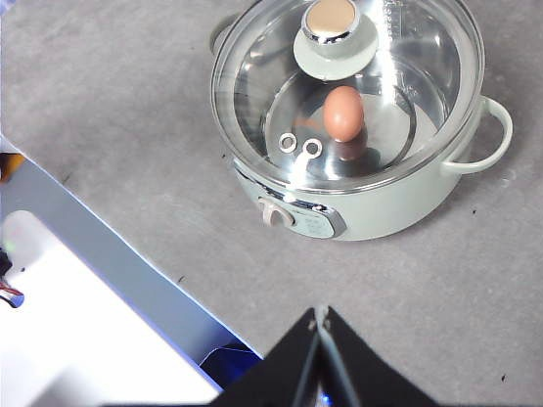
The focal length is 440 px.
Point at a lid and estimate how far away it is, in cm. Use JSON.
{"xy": [411, 58], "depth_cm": 44.3}
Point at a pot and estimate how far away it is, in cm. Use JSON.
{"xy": [391, 209], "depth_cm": 39.0}
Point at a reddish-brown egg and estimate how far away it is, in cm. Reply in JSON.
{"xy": [342, 113], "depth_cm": 37.0}
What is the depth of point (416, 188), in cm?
37.1
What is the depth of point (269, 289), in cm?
47.7
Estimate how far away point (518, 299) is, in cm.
42.9
